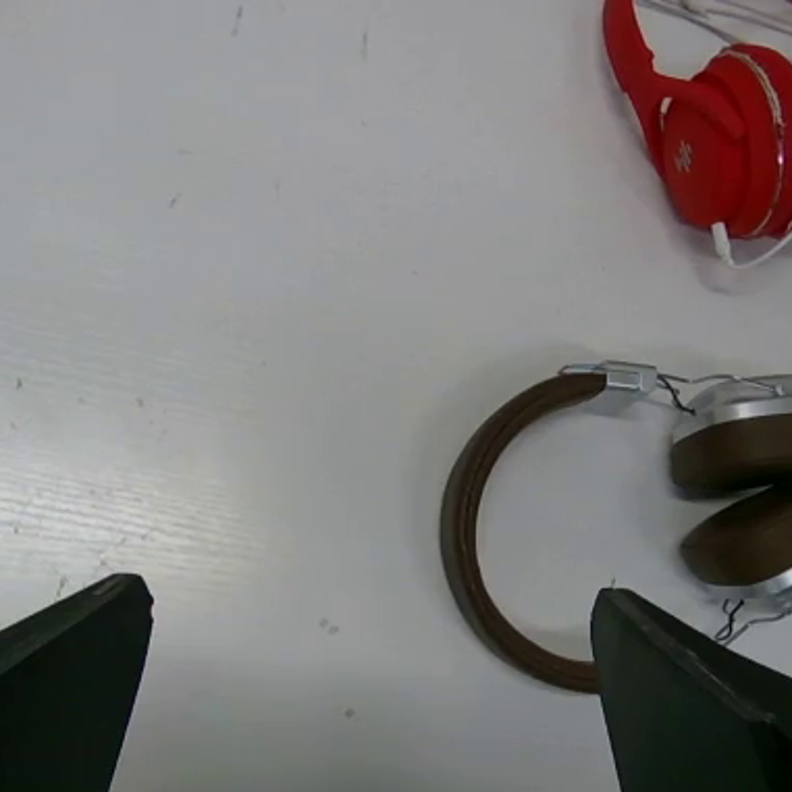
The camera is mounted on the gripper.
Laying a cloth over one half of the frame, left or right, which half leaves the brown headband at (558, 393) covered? right
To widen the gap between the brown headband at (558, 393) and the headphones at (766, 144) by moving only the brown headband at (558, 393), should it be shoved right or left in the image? left
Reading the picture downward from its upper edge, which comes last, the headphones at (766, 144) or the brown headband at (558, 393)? the brown headband
